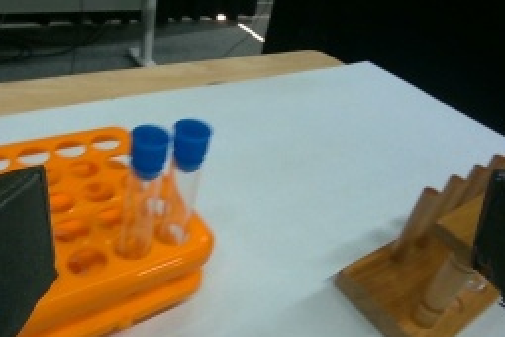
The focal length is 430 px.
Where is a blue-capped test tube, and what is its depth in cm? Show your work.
Pixel: (195, 131)
Edges: (167, 178), (199, 184)
Size in pixels = √((199 − 167)² + (184 − 178)²) = 33 px
True size ≈ 1.5 cm
Depth = focal length × true size / size in pixels = 430 × 1.5 / 33 = 19.5 cm
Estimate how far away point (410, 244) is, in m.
0.285
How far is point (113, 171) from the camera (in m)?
0.258
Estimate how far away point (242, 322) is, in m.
0.246
